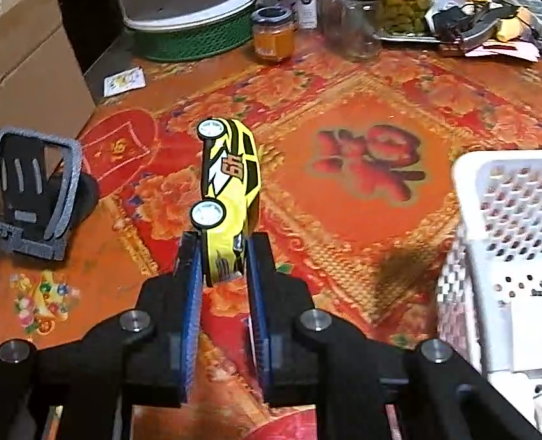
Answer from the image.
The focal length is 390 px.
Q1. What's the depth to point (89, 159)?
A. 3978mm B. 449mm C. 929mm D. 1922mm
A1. B

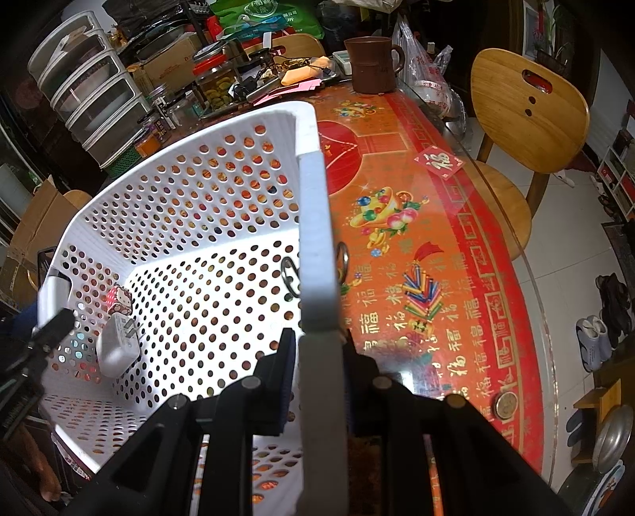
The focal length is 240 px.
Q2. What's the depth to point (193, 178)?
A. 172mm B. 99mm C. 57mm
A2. A

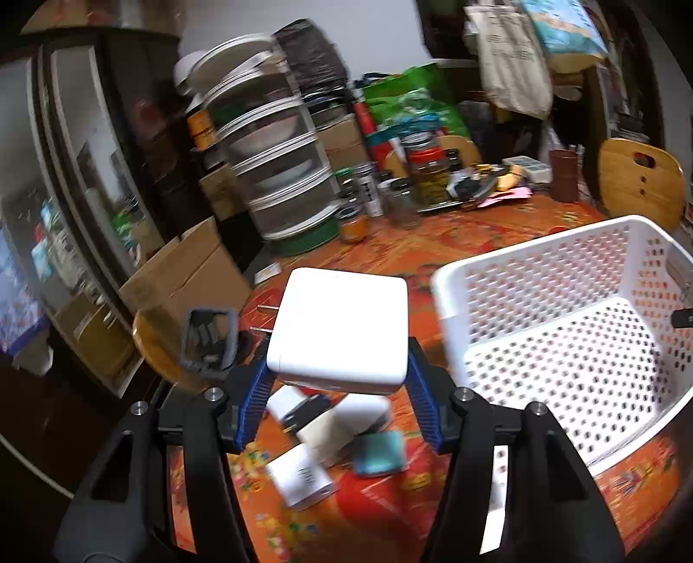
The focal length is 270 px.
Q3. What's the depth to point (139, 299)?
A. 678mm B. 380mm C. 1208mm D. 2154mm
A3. B

